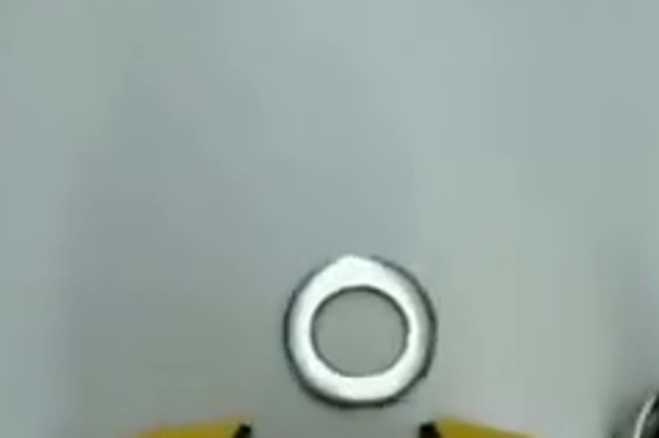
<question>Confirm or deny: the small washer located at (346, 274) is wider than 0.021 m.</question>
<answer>yes</answer>
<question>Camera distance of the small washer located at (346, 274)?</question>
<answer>Close to 14.0 cm.</answer>
